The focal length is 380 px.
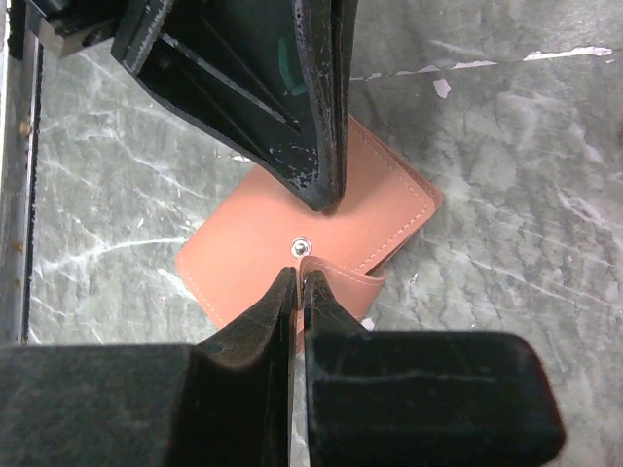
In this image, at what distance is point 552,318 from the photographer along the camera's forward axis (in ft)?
0.50

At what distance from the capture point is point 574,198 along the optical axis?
0.15 metres

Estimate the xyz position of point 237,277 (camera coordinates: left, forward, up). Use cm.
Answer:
(3.5, 16.4, -2.0)

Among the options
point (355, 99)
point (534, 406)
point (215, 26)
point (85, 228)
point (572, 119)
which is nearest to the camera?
point (534, 406)

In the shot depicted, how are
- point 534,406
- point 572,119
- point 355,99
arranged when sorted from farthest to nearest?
1. point 355,99
2. point 572,119
3. point 534,406

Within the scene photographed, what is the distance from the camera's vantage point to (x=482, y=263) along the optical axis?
161 mm

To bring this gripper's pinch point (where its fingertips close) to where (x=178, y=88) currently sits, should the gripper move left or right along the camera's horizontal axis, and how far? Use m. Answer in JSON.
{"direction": "left", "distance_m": 0.043}

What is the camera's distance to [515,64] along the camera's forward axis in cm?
16.0

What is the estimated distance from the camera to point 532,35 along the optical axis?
15.8 cm

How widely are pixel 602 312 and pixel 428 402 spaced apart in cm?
15.4

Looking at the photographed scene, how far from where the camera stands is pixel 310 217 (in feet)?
0.51

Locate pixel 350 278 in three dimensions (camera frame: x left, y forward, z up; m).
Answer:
(-0.013, 0.153, -0.019)

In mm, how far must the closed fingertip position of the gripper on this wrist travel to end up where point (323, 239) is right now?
15

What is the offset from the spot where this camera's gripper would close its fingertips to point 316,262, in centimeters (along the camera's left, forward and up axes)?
(-0.2, 0.1, 0.4)

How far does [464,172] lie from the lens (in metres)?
0.17

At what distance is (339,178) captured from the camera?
141 mm

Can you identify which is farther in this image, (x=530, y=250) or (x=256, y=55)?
(x=530, y=250)

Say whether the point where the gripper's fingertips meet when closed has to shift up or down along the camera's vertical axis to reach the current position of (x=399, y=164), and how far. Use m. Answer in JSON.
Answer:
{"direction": "up", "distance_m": 0.042}

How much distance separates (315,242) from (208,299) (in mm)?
54

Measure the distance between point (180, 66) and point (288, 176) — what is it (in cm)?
5.1

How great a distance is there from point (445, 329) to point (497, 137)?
8.5 cm

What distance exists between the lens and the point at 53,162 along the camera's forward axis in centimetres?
24.7

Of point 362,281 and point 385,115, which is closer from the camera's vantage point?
point 362,281

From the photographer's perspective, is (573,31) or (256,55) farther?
(573,31)

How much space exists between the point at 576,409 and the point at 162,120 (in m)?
0.24

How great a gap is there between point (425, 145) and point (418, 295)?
67 millimetres

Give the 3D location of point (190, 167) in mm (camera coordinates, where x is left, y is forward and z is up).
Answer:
(71, 211, 35)
